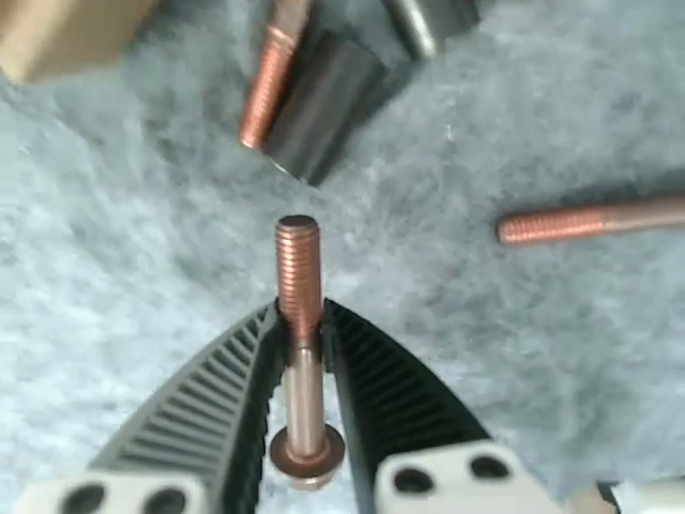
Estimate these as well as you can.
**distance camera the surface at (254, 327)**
The estimated depth of the surface at (254, 327) from the camera is 11.4 cm.

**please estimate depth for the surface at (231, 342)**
The camera depth at the surface at (231, 342) is 10.8 cm.

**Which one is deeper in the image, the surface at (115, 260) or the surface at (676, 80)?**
Of the surface at (676, 80) and the surface at (115, 260), the one farther from the camera is the surface at (115, 260).

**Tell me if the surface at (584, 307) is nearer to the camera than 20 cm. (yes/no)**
yes

